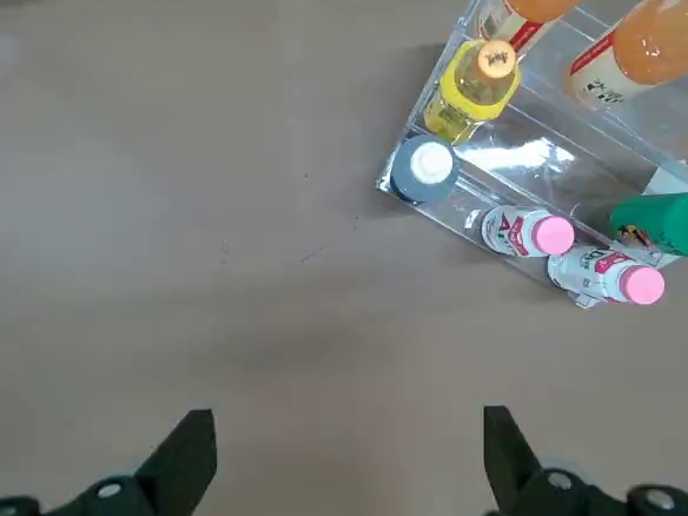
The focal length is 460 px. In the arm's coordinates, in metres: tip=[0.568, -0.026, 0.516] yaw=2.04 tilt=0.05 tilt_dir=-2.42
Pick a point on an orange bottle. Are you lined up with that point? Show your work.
Orange bottle: pixel (657, 43)
Going straight down, the gripper lands at: (378, 264)
Offset right in the picture ≈ 0.203 m
Offset up in the picture ≈ 0.186 m
Picture right, in the arm's axes = (cos(yaw), sin(yaw)) = (cos(2.04), sin(2.04)) = (-0.452, 0.892)
Picture up, in the arm's axes = (-sin(yaw), cos(yaw)) = (-0.892, -0.452)
Move = offset right · picture right + offset up · picture up = 0.203 · (-0.452, 0.892) + 0.186 · (-0.892, -0.452) = (-0.258, 0.097) m
Goal = tip + move = (0.568, -0.026) + (-0.258, 0.097) = (0.310, 0.071) m
Length of the move = √((-0.258)² + 0.097²) = 0.276 m
Lined up (within 0.02 m)? 0.276 ≥ 0.02, so no
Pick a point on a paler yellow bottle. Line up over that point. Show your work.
Paler yellow bottle: pixel (480, 80)
Going straight down, the gripper lands at: (378, 264)
Offset right in the picture ≈ 0.086 m
Offset up in the picture ≈ 0.172 m
Picture right, in the arm's axes = (cos(yaw), sin(yaw)) = (cos(2.04), sin(2.04)) = (-0.452, 0.892)
Picture up, in the arm's axes = (-sin(yaw), cos(yaw)) = (-0.892, -0.452)
Move = offset right · picture right + offset up · picture up = 0.086 · (-0.452, 0.892) + 0.172 · (-0.892, -0.452) = (-0.192, -0.001) m
Goal = tip + move = (0.568, -0.026) + (-0.192, -0.001) = (0.376, -0.027) m
Length of the move = √((-0.192)² + (-0.001)²) = 0.192 m
Lined up before moving (within 0.02 m)? 0.192 ≥ 0.02, so no
